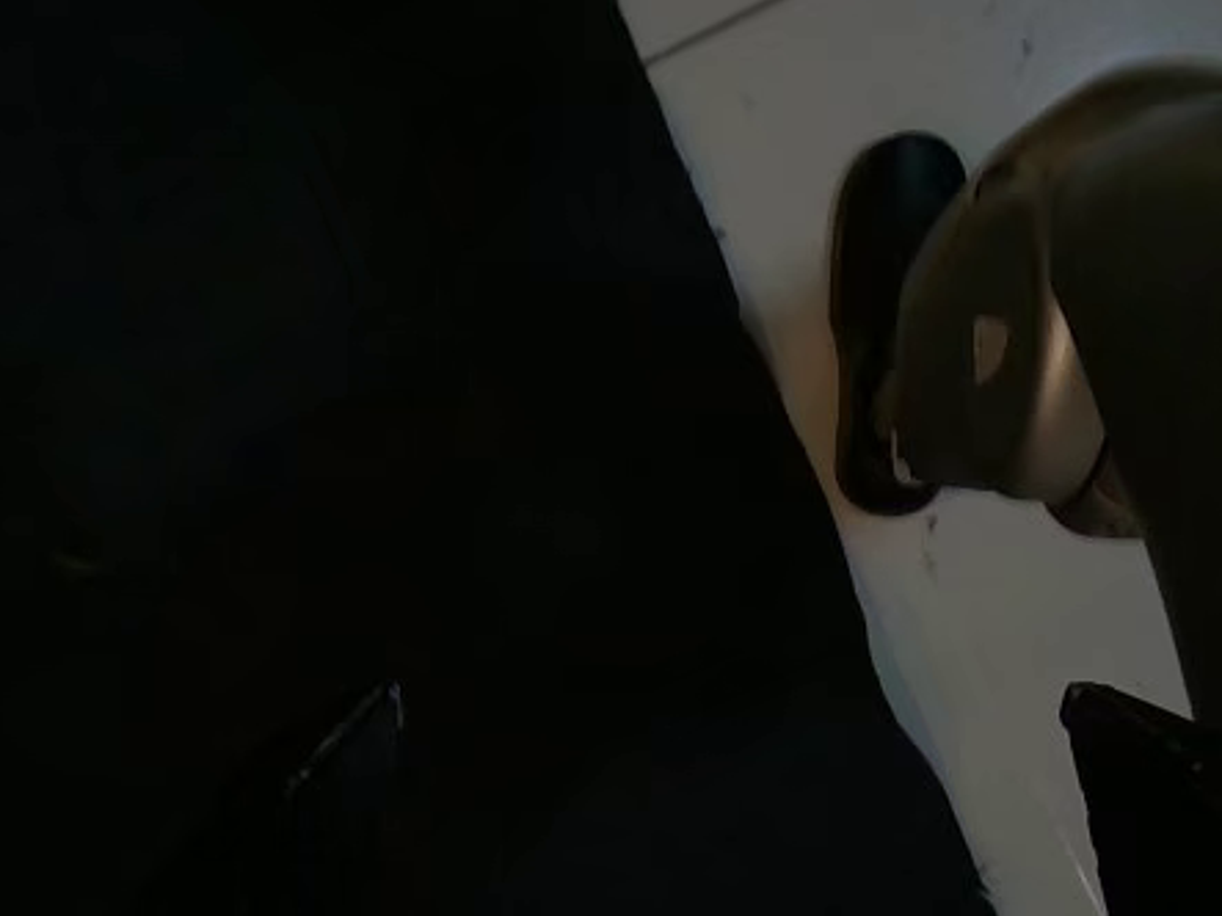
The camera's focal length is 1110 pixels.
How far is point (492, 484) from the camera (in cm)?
55.7
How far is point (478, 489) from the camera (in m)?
0.557
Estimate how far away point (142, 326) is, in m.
0.535
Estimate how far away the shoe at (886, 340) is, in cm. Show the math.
Real span ≈ 18.2 cm
Edges: (872, 511), (903, 137)
Apparent span = √((903 - 872)² + (511 - 137)²) = 375 px
Distance = focal length × real span / apparent span = 1110 × 18.2 / 375 = 53.9 cm
